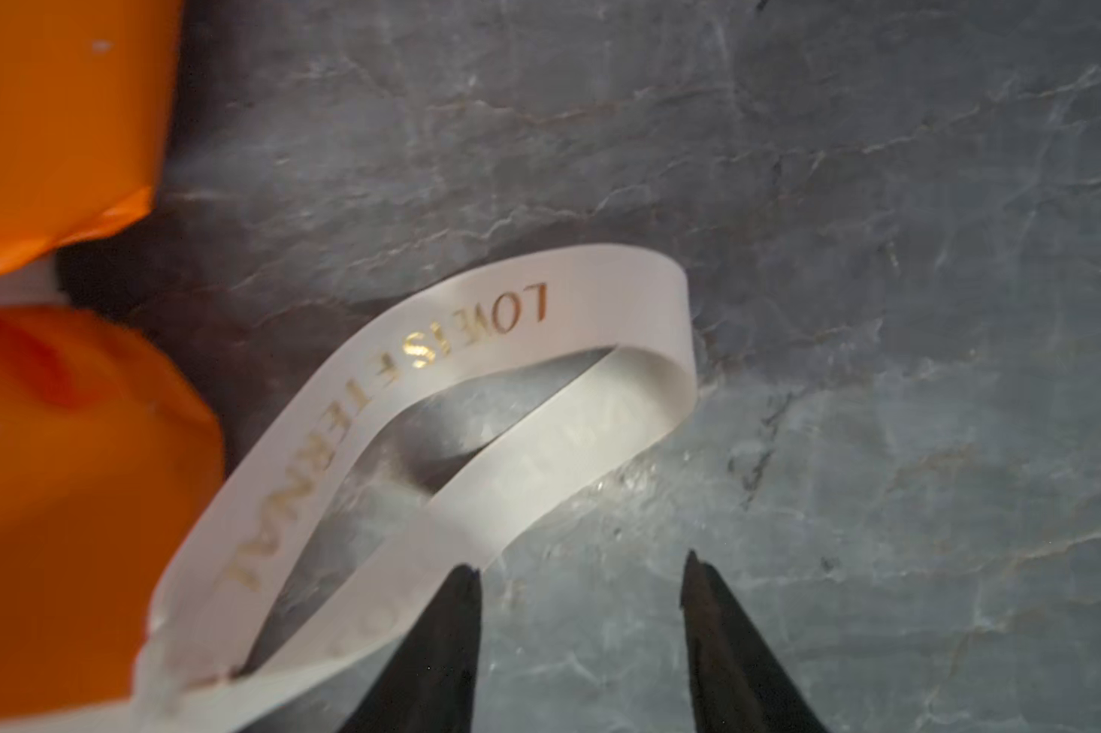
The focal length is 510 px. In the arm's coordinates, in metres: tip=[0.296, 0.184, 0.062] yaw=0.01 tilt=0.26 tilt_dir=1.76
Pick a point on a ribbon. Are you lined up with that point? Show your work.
Ribbon: at (446, 339)
Where the gripper would land: (583, 457)
Gap right in the image ≈ -0.037 m
Gap up in the image ≈ 0.032 m
Image right, in the arm's axes = (cos(yaw), sin(yaw)) = (cos(0.01), sin(0.01)) = (1.000, 0.010)
Image up, in the arm's axes = (-sin(yaw), cos(yaw)) = (-0.010, 1.000)
Move = gap right × image right + gap up × image up = -0.037 × (1.000, 0.010) + 0.032 × (-0.010, 1.000) = (-0.037, 0.032) m
Goal = tip + move = (0.296, 0.184) + (-0.037, 0.032) = (0.259, 0.216) m
Distance to move = √((-0.037)² + 0.032²) = 0.049 m
Lined up (within 0.02 m)? 0.049 ≥ 0.02, so no
